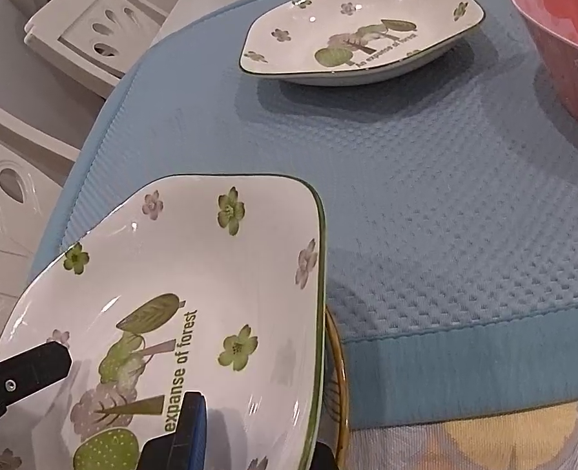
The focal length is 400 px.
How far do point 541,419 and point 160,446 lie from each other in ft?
0.42

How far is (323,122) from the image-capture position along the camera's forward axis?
0.786 ft

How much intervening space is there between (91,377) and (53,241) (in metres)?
0.18

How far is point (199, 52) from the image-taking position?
0.38 m

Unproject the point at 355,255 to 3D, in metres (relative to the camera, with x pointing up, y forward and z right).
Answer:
(-0.009, 0.179, 0.030)

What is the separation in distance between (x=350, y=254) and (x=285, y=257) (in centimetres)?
6.5

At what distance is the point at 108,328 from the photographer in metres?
0.16

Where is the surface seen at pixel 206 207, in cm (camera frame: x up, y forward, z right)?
(1.1, 15.5, -3.2)

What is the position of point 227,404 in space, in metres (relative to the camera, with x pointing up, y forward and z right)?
(-0.052, 0.112, -0.018)

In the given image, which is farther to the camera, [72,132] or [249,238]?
[72,132]

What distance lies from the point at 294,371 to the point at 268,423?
0.02 metres

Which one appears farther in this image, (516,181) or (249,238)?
(516,181)

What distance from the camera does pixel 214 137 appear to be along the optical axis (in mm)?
274

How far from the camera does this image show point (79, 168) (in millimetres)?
335

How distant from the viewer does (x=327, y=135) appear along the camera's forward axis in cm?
23.1

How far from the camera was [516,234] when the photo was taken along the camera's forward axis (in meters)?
0.15

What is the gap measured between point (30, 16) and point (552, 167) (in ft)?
4.45

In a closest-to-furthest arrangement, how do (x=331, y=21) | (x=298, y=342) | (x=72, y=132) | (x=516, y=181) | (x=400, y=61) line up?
(x=298, y=342) → (x=516, y=181) → (x=400, y=61) → (x=331, y=21) → (x=72, y=132)

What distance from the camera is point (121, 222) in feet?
0.57

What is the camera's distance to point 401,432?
0.423 feet

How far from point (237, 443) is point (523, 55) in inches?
11.11

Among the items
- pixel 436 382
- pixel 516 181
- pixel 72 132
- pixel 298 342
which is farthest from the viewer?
pixel 72 132
